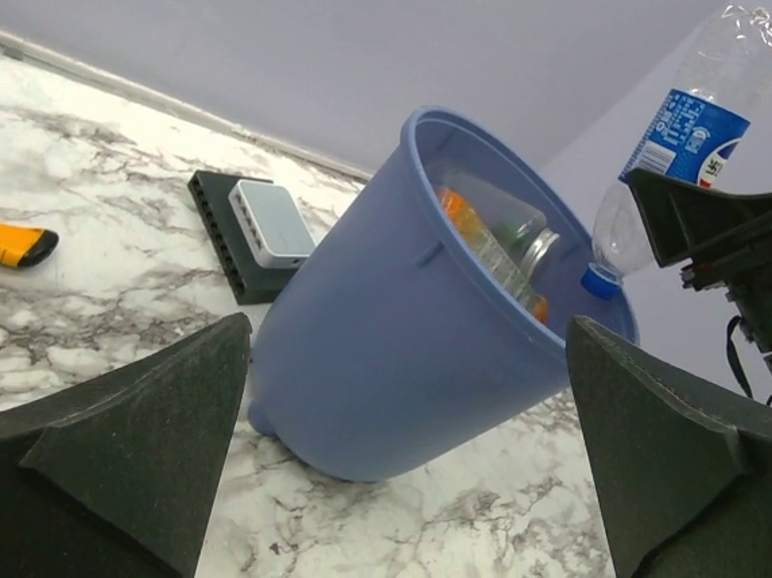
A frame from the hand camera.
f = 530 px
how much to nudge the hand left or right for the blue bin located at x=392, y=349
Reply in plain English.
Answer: In the left-right direction, the blue bin located at x=392, y=349 is displaced from the claw by 2 cm to the left.
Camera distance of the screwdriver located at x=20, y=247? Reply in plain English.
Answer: The z-distance from the camera to the screwdriver located at x=20, y=247 is 39 cm.
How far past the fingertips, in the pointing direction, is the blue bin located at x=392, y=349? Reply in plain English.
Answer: Along the tool axis, the blue bin located at x=392, y=349 sits beyond the tool tip by 10 cm.
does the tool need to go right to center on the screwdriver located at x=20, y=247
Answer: no
